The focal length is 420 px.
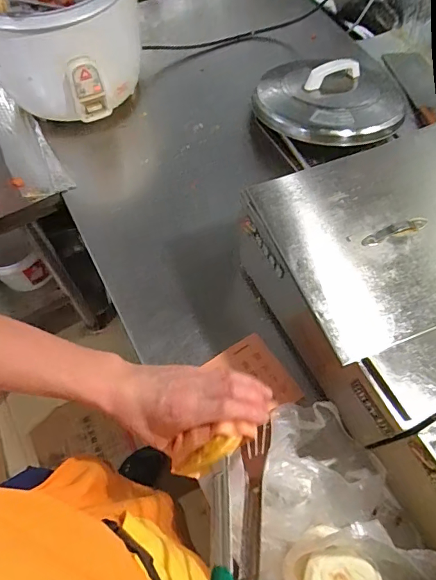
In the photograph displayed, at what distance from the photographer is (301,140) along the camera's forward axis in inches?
31.51

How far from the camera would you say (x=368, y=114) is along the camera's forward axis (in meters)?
0.781

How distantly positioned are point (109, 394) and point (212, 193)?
513mm

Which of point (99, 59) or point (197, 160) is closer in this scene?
point (99, 59)

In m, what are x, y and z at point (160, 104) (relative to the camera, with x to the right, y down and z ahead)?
(-0.123, -0.399, 0.911)

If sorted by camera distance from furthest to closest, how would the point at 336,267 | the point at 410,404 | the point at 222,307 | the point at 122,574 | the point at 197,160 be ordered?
the point at 197,160 > the point at 222,307 > the point at 336,267 > the point at 410,404 > the point at 122,574

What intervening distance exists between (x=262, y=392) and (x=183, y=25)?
3.573 feet

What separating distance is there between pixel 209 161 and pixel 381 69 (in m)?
0.464

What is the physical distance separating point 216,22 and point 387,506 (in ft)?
4.002

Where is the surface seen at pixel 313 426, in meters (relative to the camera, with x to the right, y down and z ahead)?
(0.137, 0.196, 0.608)

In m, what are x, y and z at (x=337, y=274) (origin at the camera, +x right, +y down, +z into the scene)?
(0.145, -0.018, 0.515)

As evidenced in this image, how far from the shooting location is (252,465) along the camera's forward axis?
43.2 centimetres

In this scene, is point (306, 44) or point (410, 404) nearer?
point (410, 404)

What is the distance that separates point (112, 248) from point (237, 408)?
1.673 ft

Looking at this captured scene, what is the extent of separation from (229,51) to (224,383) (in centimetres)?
85.4

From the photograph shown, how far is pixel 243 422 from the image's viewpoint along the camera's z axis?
1.345ft

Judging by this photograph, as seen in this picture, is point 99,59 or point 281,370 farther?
point 99,59

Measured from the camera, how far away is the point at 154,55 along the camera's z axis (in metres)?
0.957

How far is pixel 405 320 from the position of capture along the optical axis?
1.598ft

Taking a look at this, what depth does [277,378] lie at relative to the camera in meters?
0.636

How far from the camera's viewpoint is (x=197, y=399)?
42.0cm

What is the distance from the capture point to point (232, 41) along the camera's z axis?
3.275ft

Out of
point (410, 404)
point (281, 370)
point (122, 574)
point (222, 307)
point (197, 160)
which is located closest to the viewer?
point (122, 574)
